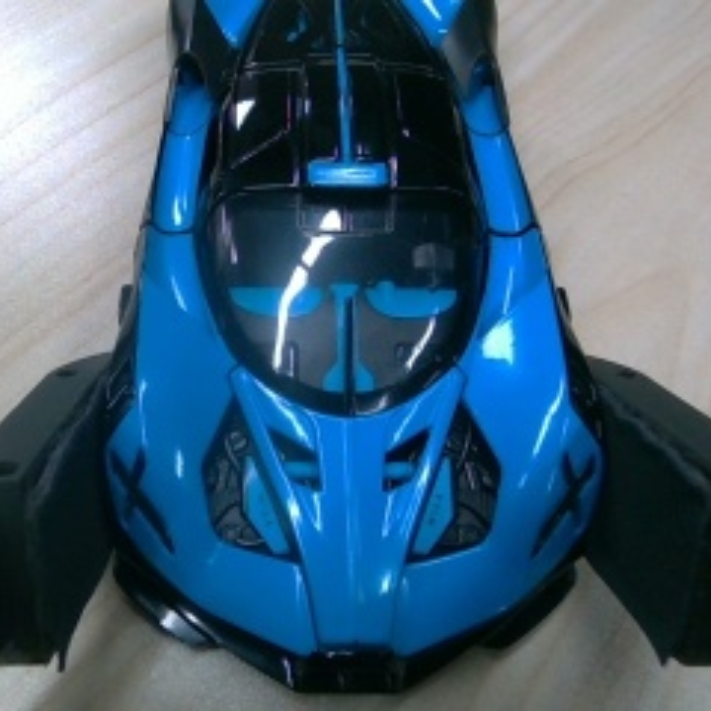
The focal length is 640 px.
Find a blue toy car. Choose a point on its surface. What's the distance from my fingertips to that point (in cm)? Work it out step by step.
Where the fingertips would meet: at (331, 392), depth: about 11.2 cm
Blue toy car: at (354, 454), depth: about 7.5 cm
Forward = object depth - fingertip depth = 7.5 - 11.2 = -3.7 cm
Right of the fingertips: about -0.1 cm
Down from the fingertips: about 0.5 cm
Total distance = sqrt(forward^2 + right^2 + down^2) = sqrt((-3.7)^2 + (-0.1)^2 + 0.5^2) = 3.7 cm
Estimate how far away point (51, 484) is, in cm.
6.7
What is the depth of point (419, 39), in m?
0.10
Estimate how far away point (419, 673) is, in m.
0.07
